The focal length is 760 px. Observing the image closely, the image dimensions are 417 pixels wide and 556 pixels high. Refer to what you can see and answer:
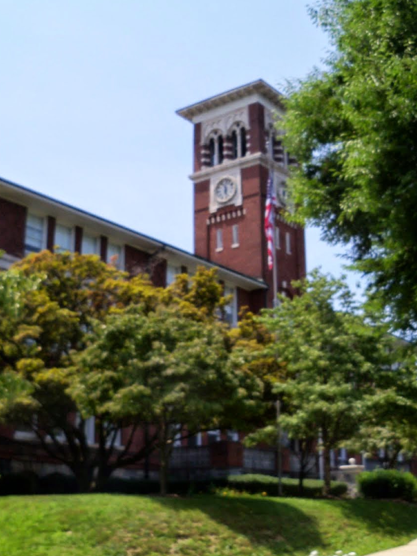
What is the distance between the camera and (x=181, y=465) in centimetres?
3942

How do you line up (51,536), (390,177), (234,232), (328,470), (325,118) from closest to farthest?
1. (390,177)
2. (325,118)
3. (51,536)
4. (328,470)
5. (234,232)

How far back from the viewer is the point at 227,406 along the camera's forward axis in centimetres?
2164

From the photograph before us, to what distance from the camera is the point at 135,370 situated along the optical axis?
67.6 ft

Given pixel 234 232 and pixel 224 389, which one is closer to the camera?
pixel 224 389

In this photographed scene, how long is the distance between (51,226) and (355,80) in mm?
26611

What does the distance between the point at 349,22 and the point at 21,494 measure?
20368 millimetres

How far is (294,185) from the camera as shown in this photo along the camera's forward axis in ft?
44.9

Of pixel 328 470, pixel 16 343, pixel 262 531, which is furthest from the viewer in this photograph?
pixel 328 470

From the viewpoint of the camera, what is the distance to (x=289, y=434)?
1103 inches

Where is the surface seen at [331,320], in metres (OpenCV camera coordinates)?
(4.74, 1.63, 29.14)

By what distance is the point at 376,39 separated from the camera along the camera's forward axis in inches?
467

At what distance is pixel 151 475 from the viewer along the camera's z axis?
36.9 meters

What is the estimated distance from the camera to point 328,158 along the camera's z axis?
1337 cm

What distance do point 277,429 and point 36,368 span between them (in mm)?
9606

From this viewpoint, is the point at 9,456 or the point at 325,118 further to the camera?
the point at 9,456

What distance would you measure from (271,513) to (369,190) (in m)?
12.5

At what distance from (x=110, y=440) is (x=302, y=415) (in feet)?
41.3

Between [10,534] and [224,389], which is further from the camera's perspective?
[224,389]

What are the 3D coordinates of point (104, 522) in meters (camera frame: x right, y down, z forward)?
(-2.30, 5.41, 16.85)

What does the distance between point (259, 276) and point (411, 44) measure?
37.3 m

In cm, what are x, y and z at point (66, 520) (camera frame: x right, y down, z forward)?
(-310, 529, 1663)

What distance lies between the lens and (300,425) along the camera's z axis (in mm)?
27281
